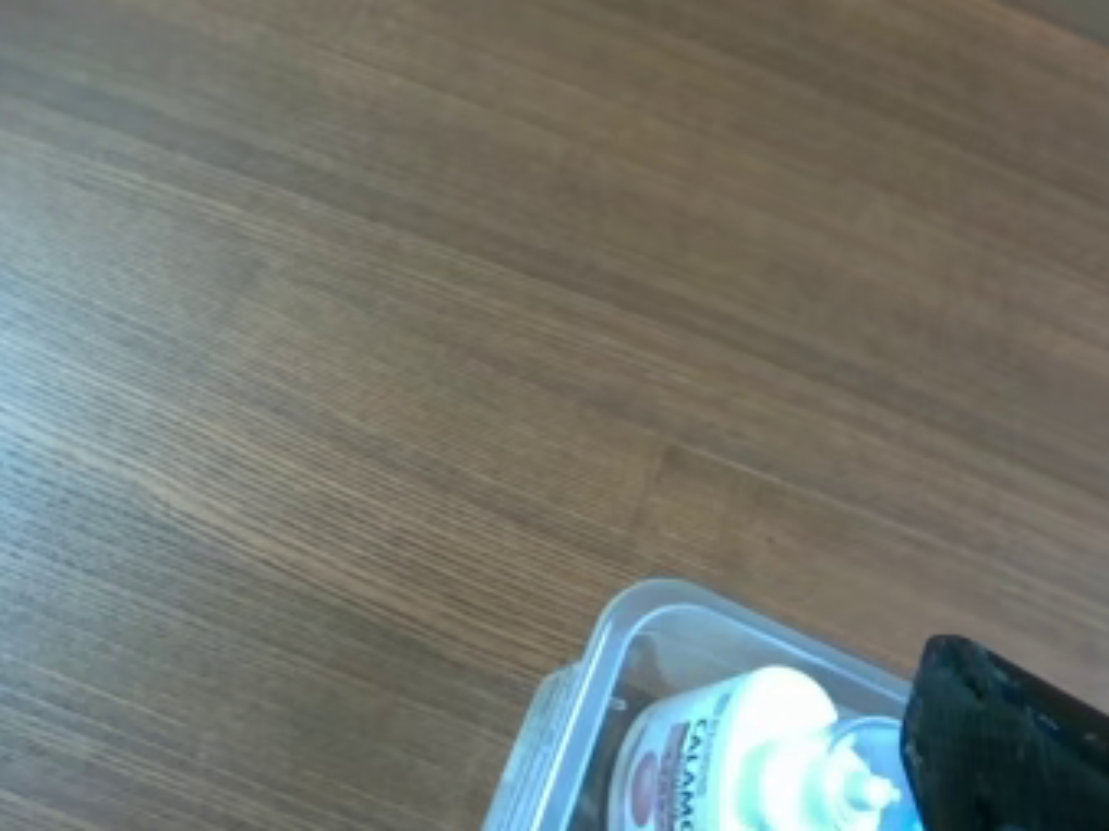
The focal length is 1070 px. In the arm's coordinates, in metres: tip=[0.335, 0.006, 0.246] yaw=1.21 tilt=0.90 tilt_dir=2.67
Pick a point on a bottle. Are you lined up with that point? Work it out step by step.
Bottle: at (760, 790)
Going straight down, the gripper lands at: (283, 770)
Gap right in the image ≈ 0.103 m
Gap up in the image ≈ -0.006 m
Image right, in the arm's axes = (cos(yaw), sin(yaw)) = (cos(1.21), sin(1.21)) = (0.353, 0.936)
Image up, in the arm's axes = (-sin(yaw), cos(yaw)) = (-0.936, 0.353)
Move = gap right × image right + gap up × image up = 0.103 × (0.353, 0.936) + (-0.006) × (-0.936, 0.353) = (0.042, 0.094) m
Goal = tip + move = (0.335, 0.006) + (0.042, 0.094) = (0.377, 0.100) m
Length of the move = √(0.042² + 0.094²) = 0.103 m
Lined up (within 0.02 m)? 0.103 ≥ 0.02, so no
